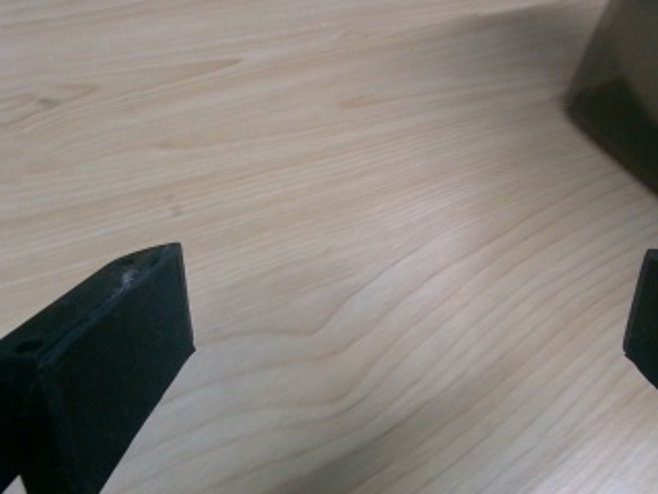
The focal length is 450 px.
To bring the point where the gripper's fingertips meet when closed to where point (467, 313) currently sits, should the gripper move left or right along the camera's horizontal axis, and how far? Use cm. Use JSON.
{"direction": "right", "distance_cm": 3.4}

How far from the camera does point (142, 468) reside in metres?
0.132

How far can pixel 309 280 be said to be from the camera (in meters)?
0.171

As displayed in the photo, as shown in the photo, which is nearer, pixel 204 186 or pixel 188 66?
pixel 204 186

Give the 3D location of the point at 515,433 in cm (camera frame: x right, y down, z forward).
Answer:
(6.2, 6.2, 14.3)

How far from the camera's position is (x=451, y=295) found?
0.172m

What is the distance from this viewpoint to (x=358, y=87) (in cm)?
24.4

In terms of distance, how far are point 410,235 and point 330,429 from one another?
0.085 metres

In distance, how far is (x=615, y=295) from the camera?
17.7 centimetres

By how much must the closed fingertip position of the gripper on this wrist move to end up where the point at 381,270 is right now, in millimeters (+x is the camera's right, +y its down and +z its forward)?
(2, 2, 64)

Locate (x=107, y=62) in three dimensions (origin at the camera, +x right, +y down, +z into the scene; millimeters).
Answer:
(-112, -94, 237)

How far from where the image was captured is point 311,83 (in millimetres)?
242

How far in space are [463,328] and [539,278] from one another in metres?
0.044

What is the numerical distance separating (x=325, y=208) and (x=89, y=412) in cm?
13.8

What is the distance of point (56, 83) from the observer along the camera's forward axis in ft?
0.735

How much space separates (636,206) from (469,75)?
0.391 feet

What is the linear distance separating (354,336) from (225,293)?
49mm

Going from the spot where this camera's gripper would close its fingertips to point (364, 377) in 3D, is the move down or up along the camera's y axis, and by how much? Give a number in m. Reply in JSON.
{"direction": "down", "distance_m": 0.037}

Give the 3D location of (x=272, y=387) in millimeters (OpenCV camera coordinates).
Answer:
(-18, 46, 147)

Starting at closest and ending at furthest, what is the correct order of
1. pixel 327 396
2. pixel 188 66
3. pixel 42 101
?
pixel 327 396, pixel 42 101, pixel 188 66

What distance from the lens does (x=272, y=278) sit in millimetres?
170

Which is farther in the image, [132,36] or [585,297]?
[132,36]

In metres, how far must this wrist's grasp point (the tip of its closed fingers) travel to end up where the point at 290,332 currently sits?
0.060

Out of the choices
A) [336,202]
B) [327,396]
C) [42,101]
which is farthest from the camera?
[42,101]

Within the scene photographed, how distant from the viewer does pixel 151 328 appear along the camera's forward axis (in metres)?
0.078

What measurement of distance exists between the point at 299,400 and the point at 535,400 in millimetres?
82
